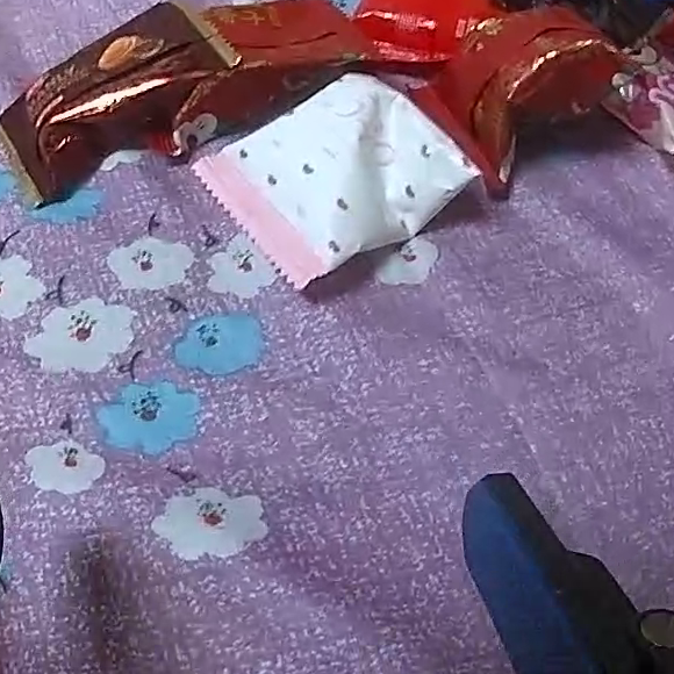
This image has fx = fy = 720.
(1) Verify: width of the white dotted packet located at column 349, row 181 > 11 centimeters? Yes or no?
Solution: No
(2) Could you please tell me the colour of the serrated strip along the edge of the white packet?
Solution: The serrated strip is pink.
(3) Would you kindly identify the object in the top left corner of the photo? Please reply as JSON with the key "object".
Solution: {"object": "shiny brown foil-wrapped snack packet"}
(4) Report the depth value at the brown foil bar located at column 105, row 100. I need it in cm.
Solution: 19.8 centimeters
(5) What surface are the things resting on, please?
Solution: A purple fabric with a flower pattern
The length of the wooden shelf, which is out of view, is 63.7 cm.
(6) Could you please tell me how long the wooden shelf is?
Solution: The wooden shelf is 63.7 cm long.
